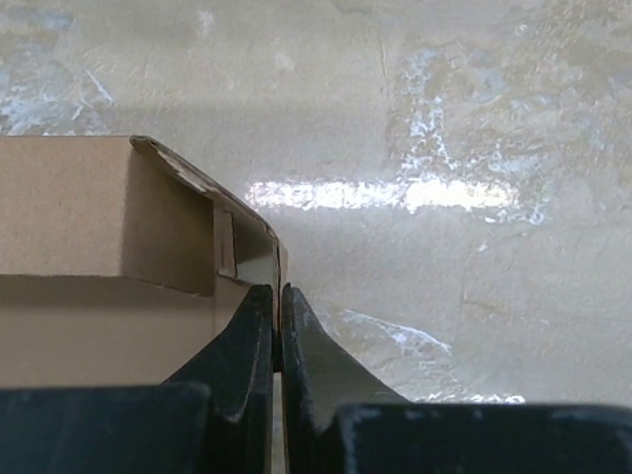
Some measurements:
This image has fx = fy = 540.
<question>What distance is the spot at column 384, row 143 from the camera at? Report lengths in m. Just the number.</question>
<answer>0.246</answer>
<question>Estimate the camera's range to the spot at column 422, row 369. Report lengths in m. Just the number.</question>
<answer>0.242</answer>
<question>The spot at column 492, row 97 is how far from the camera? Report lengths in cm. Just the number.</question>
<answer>24.8</answer>
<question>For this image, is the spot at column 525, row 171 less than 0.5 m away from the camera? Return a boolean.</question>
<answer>True</answer>
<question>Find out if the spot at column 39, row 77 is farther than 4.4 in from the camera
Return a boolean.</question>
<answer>True</answer>
